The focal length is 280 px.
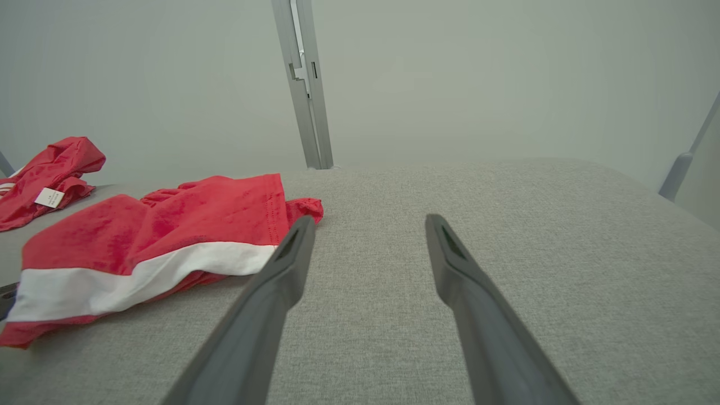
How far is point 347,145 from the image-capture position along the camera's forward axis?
2.403 ft

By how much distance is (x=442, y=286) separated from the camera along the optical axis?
0.087 meters

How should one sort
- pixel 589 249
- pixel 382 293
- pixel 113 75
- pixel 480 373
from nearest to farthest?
1. pixel 480 373
2. pixel 382 293
3. pixel 589 249
4. pixel 113 75

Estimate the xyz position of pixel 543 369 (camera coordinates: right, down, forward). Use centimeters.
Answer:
(3.7, 3.4, 5.5)

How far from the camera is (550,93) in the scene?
0.636 m

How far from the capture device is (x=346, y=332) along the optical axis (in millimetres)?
199

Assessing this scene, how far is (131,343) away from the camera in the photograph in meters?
0.203

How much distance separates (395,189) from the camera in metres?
0.366

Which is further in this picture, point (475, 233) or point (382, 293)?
point (475, 233)

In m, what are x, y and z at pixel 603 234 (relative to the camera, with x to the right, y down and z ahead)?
(0.235, 0.033, 0.264)

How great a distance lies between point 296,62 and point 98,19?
0.470 meters

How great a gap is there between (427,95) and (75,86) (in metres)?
0.903

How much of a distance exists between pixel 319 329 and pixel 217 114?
2.247 feet

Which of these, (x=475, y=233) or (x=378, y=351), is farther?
(x=475, y=233)

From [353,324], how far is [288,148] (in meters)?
0.618

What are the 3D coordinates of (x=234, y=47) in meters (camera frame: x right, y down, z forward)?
(-0.285, -0.349, 0.625)

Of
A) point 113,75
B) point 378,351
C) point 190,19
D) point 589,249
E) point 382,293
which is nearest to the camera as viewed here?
point 378,351

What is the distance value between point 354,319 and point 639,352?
188mm

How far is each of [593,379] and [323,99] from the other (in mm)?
666

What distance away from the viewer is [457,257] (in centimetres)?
8.5

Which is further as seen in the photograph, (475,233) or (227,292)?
(475,233)

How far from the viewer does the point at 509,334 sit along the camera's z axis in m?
0.062

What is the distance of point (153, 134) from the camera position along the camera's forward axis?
74.6 cm
